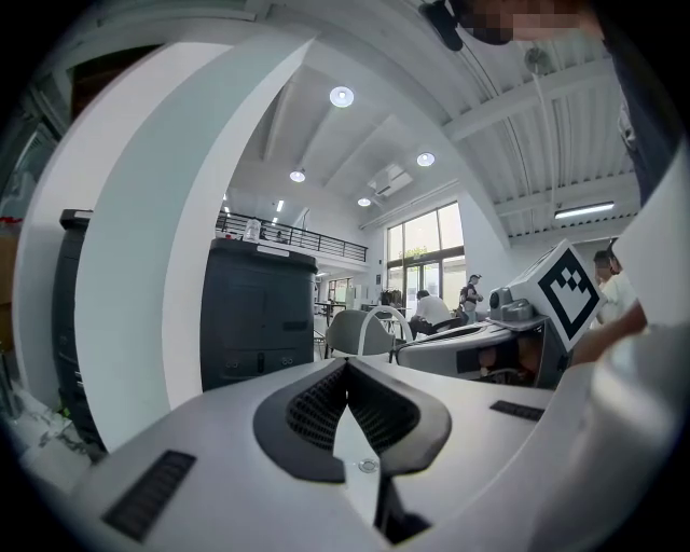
Who's closer to the camera, the point at (437, 161) or the point at (368, 266)? Format: JSON
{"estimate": "point at (437, 161)"}
How far does the point at (354, 252) lie from the point of view of this shot in m? Format: JSON
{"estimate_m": 7.02}
Nearer to camera: the point at (461, 142), or the point at (340, 272)? Format: JSON
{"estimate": "point at (461, 142)"}
